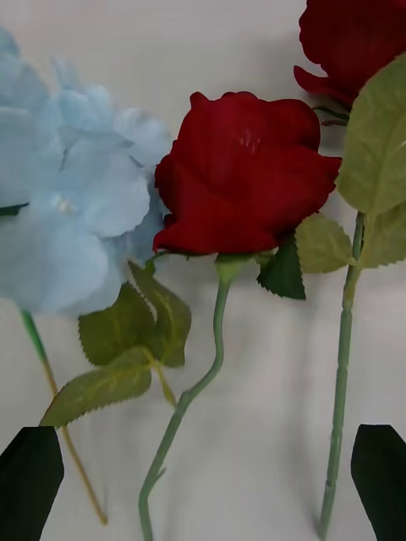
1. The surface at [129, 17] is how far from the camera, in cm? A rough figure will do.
About 18 centimetres from the camera.
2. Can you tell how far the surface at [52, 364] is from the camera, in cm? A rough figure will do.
Roughly 21 centimetres.
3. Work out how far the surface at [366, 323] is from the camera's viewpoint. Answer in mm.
Close to 184 millimetres.
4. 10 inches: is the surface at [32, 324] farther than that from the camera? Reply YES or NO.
NO.
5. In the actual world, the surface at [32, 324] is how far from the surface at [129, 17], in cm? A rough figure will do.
roughly 19 centimetres
